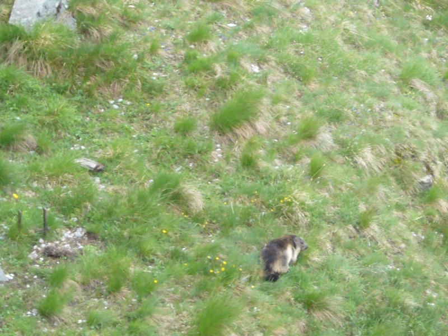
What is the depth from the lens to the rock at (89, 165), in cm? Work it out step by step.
Edge pixels: (75, 159), (102, 170)
Actual span across the view ≈ 21.4 cm
Span in the image = √((102 − 75)² + (170 − 159)²) = 29 px
Focal length ≈ 1320 px
Distance = focal length × actual span / span in the image = 1320 × 21.4 / 29 = 974.1 cm
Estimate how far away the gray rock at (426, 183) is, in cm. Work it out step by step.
Edge pixels: (426, 175), (425, 190)
Actual span across the view ≈ 10.9 cm
Span in the image = √((426 − 425)² + (190 − 175)²) = 15 px
Distance = focal length × actual span / span in the image = 1320 × 10.9 / 15 = 959.2 cm
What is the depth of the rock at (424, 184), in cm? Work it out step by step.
Edge pixels: (426, 175), (425, 191)
Actual span across the view ≈ 11.1 cm
Span in the image = √((426 − 425)² + (191 − 175)²) = 16 px
Distance = focal length × actual span / span in the image = 1320 × 11.1 / 16 = 915.8 cm
